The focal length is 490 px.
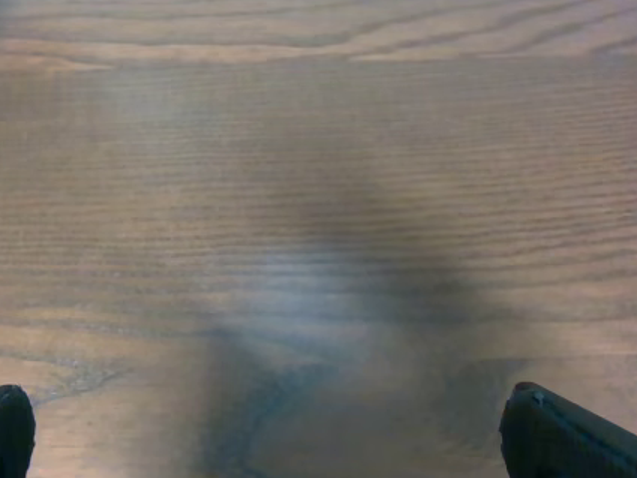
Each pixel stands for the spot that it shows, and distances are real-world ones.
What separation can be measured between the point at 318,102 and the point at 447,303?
12.8cm

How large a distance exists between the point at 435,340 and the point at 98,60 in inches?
9.46

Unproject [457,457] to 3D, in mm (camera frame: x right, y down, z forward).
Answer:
(49, 79, 179)

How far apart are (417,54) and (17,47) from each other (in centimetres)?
24.0

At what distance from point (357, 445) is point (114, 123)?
0.648 feet

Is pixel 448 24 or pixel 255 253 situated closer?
pixel 255 253

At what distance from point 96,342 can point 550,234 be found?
8.07 inches

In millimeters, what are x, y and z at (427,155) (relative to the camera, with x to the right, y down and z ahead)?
(54, -42, 253)

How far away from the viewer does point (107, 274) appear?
0.204m

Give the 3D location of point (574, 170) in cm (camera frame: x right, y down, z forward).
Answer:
(12.5, -3.4, 25.5)

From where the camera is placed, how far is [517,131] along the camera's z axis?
26.6 centimetres

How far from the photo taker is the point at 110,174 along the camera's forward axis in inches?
9.13

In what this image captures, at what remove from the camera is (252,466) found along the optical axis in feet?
0.560

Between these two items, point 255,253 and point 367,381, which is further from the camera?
point 255,253

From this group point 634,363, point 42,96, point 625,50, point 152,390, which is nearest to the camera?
point 152,390

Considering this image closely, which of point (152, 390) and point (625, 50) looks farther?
point (625, 50)

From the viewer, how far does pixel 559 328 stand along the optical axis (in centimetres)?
20.9

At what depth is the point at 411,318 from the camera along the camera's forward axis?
20.6 cm

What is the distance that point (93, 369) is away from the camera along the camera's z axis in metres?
0.183

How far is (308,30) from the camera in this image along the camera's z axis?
11.78 inches

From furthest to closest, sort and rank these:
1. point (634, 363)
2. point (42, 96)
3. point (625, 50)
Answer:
point (625, 50) → point (42, 96) → point (634, 363)

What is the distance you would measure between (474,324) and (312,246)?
7.5cm

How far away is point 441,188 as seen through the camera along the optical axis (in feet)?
0.797
